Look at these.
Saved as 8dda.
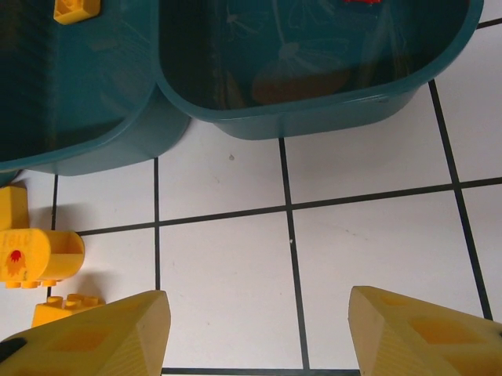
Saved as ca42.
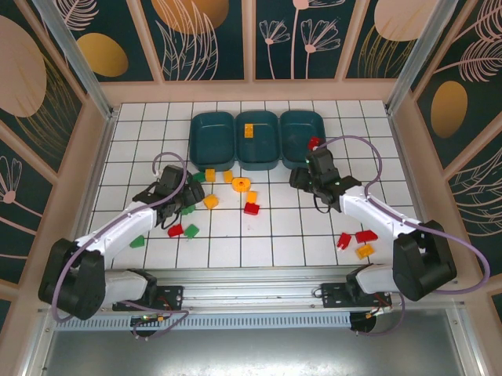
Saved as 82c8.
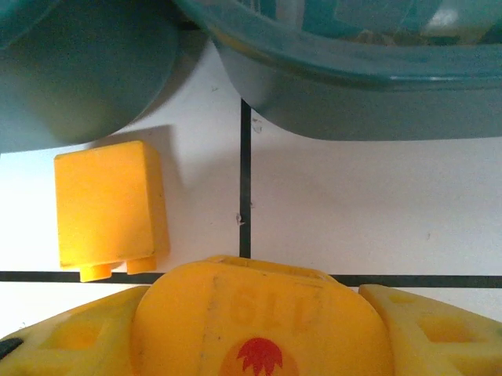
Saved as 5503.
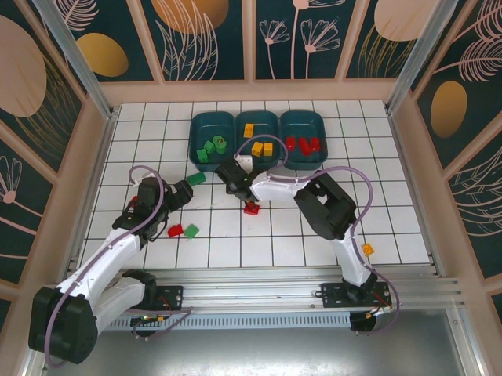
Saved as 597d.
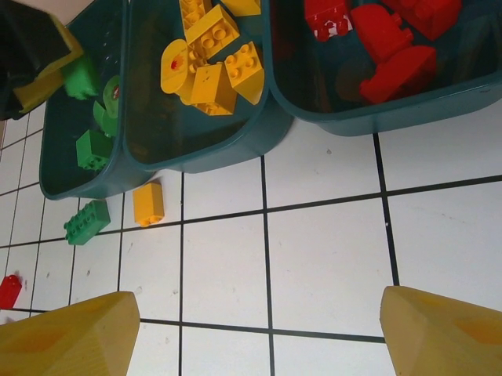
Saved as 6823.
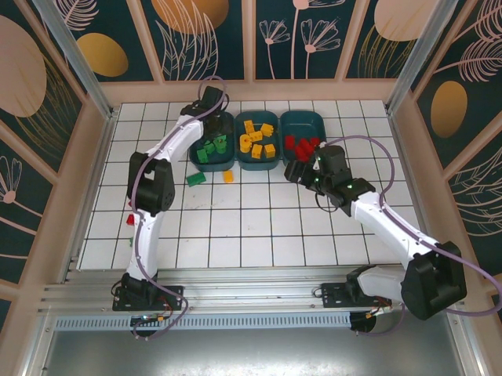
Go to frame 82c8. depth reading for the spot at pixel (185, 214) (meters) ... 0.112
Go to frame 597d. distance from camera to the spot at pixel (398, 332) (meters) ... 0.082
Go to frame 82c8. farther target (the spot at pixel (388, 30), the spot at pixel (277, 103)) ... spot at pixel (388, 30)
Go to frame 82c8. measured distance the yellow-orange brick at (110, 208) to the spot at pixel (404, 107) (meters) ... 0.088
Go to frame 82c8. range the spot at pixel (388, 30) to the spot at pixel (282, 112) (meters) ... 0.064
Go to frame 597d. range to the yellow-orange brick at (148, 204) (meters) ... 0.336
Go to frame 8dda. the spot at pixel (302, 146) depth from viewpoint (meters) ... 0.211
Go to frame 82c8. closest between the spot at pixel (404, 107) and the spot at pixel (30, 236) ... spot at pixel (404, 107)
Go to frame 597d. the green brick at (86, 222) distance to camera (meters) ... 0.384
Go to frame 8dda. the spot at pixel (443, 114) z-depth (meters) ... 0.190
